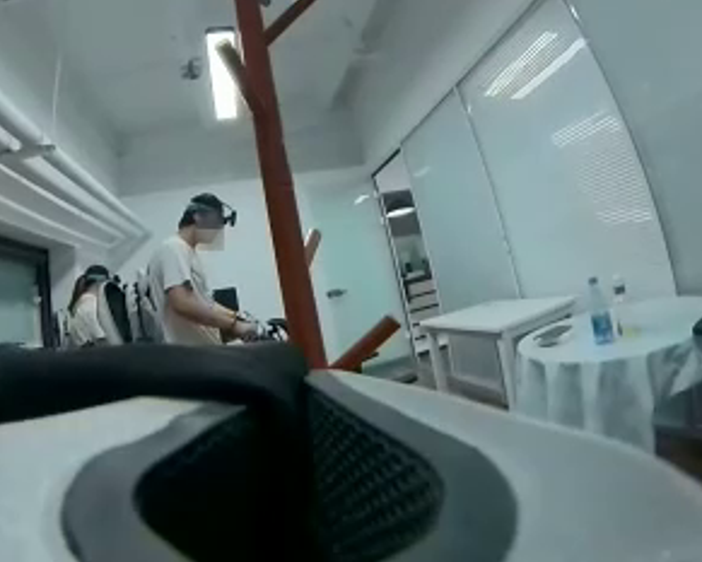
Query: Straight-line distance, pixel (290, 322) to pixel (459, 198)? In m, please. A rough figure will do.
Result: 2.90 m
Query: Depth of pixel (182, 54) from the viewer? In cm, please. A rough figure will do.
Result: 257 cm
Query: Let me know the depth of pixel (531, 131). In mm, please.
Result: 2093 mm
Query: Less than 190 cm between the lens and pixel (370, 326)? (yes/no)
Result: no
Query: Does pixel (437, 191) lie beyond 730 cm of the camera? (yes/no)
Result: no
